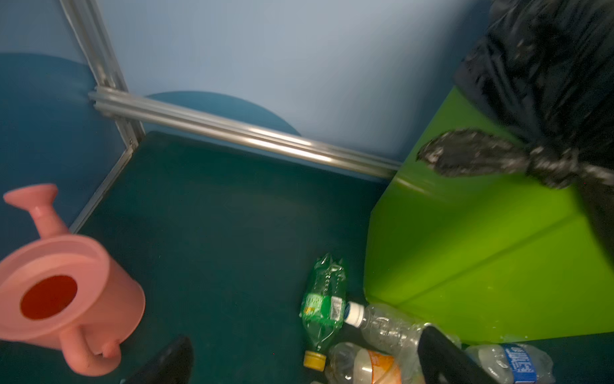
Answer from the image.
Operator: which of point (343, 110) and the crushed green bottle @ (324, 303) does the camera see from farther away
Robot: Point (343, 110)
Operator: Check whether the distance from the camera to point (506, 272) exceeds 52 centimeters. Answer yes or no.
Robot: No
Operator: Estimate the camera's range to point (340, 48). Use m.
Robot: 0.39 meters
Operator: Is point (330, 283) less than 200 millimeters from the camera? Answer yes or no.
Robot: No
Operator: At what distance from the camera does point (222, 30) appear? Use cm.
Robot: 38 centimeters
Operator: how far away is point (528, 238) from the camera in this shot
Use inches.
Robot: 8 inches
